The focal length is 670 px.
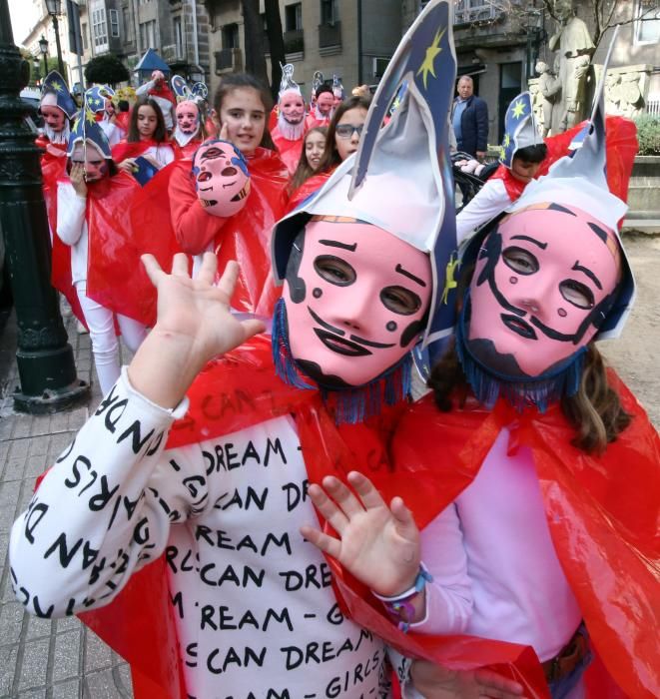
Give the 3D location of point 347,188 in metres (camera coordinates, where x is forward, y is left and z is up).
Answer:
(1.19, -0.03, 0.29)

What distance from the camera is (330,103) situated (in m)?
8.98

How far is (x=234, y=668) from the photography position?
1.29 metres

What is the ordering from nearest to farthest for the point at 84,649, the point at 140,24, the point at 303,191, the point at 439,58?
the point at 439,58 → the point at 84,649 → the point at 303,191 → the point at 140,24

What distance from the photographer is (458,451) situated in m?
1.32

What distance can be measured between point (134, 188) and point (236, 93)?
115cm

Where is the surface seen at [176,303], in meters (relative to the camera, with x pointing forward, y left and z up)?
(1.02, 0.23, 0.07)

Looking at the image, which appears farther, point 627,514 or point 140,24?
point 140,24

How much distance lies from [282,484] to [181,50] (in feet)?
138

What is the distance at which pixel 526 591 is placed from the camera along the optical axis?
1312mm

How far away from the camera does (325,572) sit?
4.15ft

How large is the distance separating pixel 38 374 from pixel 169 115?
4937 mm

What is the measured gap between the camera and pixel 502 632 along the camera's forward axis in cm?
132

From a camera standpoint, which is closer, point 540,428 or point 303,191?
point 540,428

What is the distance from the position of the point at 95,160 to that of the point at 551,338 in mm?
3486

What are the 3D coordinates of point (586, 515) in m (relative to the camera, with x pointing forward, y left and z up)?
(1.29, -0.49, -0.32)

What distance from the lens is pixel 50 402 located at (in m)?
4.38

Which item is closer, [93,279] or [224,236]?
[224,236]

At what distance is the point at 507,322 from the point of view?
49.1 inches

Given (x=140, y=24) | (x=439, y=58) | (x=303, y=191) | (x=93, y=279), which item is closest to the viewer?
(x=439, y=58)

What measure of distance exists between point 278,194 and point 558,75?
9498mm

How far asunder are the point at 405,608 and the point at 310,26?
1295 inches

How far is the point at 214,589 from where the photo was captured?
4.06 ft
